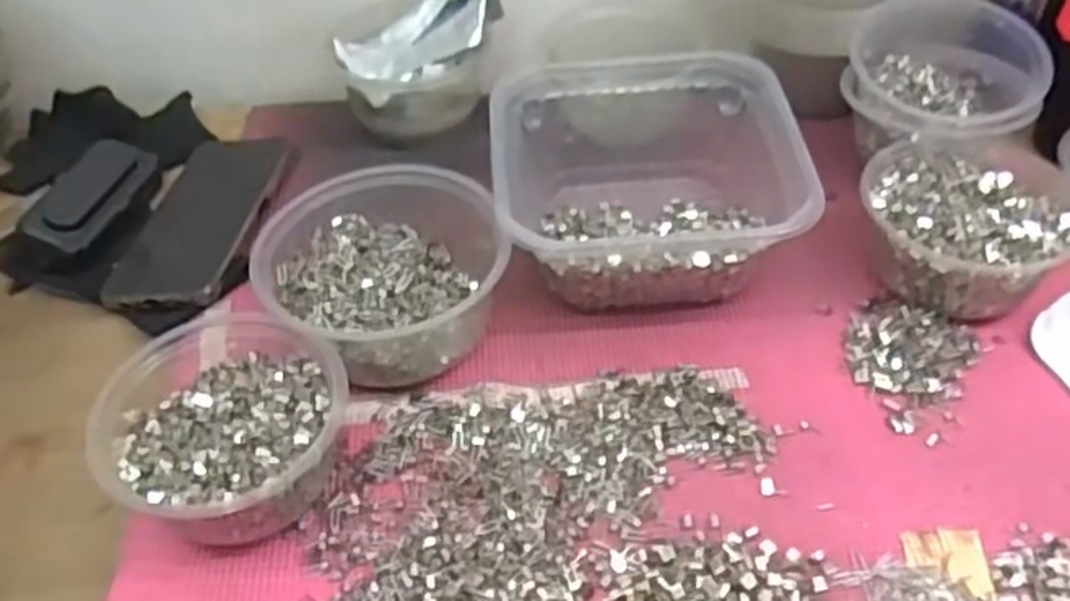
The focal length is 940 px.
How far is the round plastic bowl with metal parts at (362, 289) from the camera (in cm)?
52.6
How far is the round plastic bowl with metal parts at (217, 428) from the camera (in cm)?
45.9
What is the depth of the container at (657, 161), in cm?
57.6
